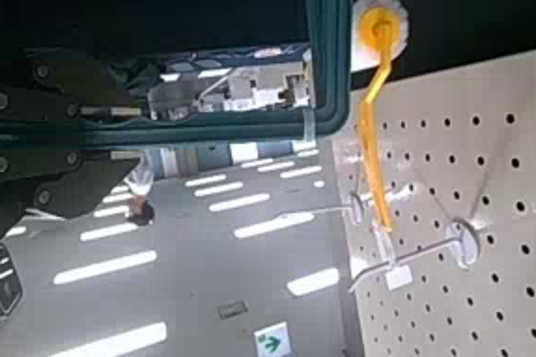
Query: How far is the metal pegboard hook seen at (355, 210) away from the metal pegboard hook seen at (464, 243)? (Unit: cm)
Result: About 16.8cm
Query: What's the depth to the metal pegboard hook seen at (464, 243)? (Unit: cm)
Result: About 31.1cm
